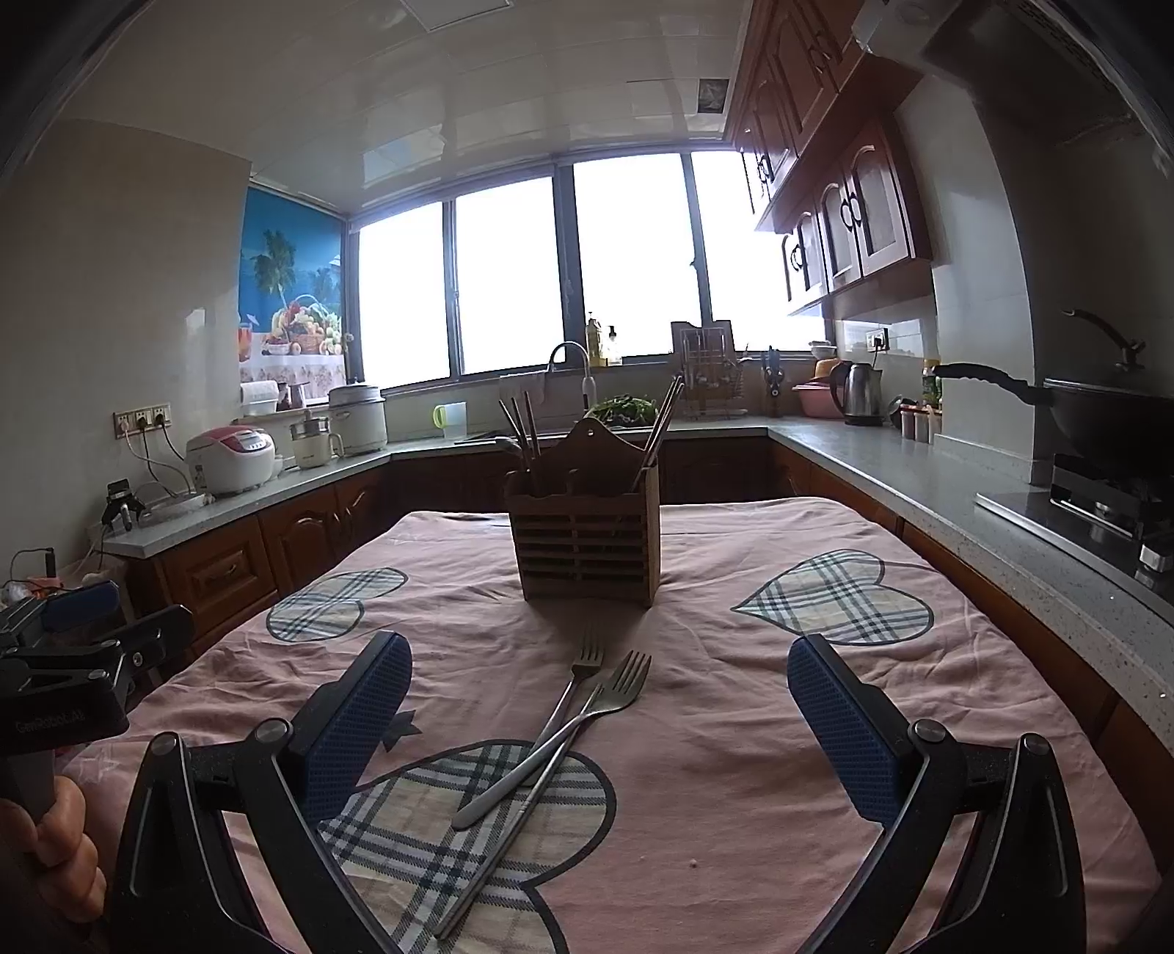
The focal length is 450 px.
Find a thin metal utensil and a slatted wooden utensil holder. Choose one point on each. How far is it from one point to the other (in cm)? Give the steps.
Thin metal utensil: at (625, 684), depth ≈ 32.2 cm
Slatted wooden utensil holder: at (577, 544), depth ≈ 45.5 cm
Gap across the image ≈ 10.3 cm
Depth gap = 45.5 - 32.2 = 13.3 cm
Total distance = √(gap across the image² + depth gap²) = √(10.3² + 13.3²) = 16.8 cm
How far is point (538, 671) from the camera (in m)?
0.35
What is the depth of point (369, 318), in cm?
233.4
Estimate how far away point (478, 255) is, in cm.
217.8
